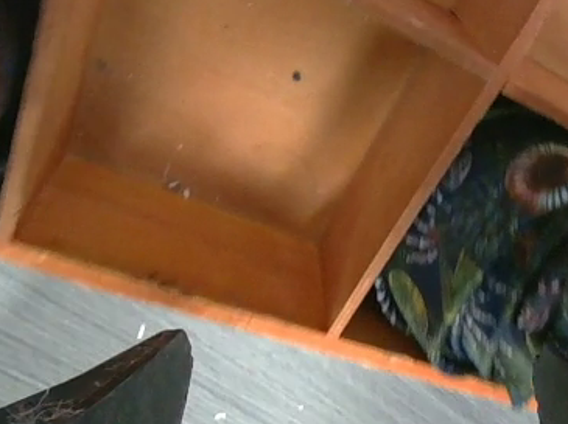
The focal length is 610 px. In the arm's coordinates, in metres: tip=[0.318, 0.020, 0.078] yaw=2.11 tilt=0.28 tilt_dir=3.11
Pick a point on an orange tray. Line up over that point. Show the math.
Orange tray: at (229, 106)
Where the gripper would land: (349, 294)
Offset right in the picture ≈ -0.029 m
Offset up in the picture ≈ 0.039 m
Picture right, in the arm's axes = (cos(yaw), sin(yaw)) = (cos(2.11), sin(2.11)) = (-0.513, 0.858)
Picture up, in the arm's axes = (-sin(yaw), cos(yaw)) = (-0.858, -0.513)
Move = offset right × picture right + offset up × picture up = -0.029 × (-0.513, 0.858) + 0.039 × (-0.858, -0.513) = (-0.019, -0.045) m
New position = tip + move = (0.318, 0.020) + (-0.019, -0.045) = (0.299, -0.025) m
Distance to move = √((-0.019)² + (-0.045)²) = 0.049 m
Lined up before moving (within 0.02 m)? 0.049 ≥ 0.02, so no
